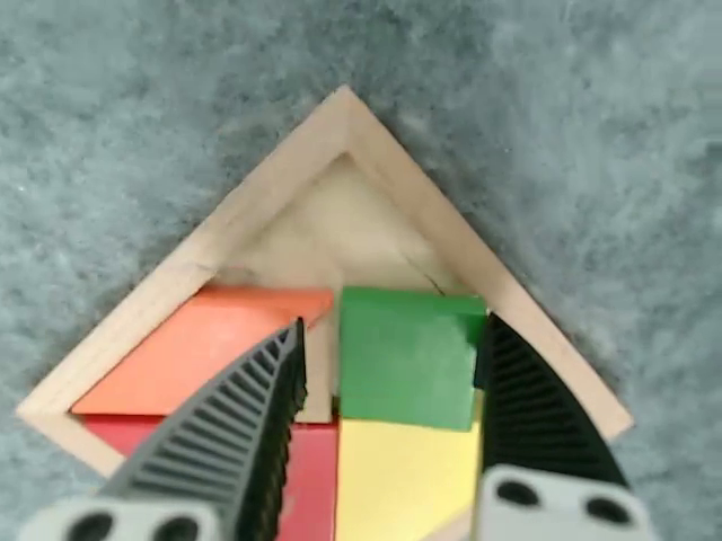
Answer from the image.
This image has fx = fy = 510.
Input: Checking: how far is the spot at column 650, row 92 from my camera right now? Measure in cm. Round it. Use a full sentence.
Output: Relative to the camera, the spot at column 650, row 92 sits at a depth of 12 cm.
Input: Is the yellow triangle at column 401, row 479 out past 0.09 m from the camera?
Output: Yes
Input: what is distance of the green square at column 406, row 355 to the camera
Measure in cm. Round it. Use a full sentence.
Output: The green square at column 406, row 355 lies at roughly 13 cm from the camera.
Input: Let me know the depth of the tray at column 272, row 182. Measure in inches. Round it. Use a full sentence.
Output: The distance between the lens and the tray at column 272, row 182 is 5 in.
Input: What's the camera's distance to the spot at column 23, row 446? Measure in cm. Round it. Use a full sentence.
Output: The range from the camera to the spot at column 23, row 446 is 15 cm.
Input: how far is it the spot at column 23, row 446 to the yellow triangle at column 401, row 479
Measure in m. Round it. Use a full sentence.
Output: Measured point to point, the spot at column 23, row 446 and the yellow triangle at column 401, row 479 are 0.11 m apart.
